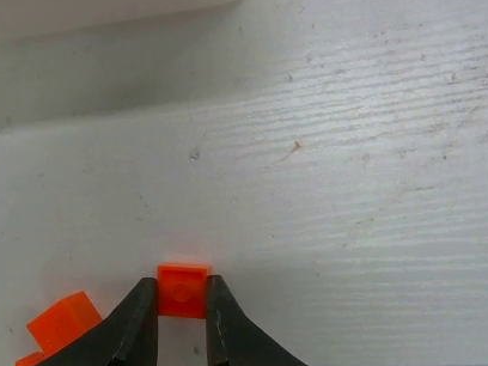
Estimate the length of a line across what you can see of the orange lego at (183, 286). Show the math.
Physical size ~ 1.6 cm
Edge pixels: (181, 316), (185, 264)
Size in the image = sqrt((185 - 181)**2 + (316 - 264)**2) = 52 px
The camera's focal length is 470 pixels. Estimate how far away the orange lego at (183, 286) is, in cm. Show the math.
Distance from the camera = focal length * physical size / size in the image = 470 * 1.6 / 52 = 14.5 cm
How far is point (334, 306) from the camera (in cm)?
14.7
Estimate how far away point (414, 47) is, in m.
0.141
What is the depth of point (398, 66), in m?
0.142
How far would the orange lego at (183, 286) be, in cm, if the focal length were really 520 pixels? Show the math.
Distance from the camera = focal length * physical size / size in the image = 520 * 1.6 / 52 = 16.0 cm
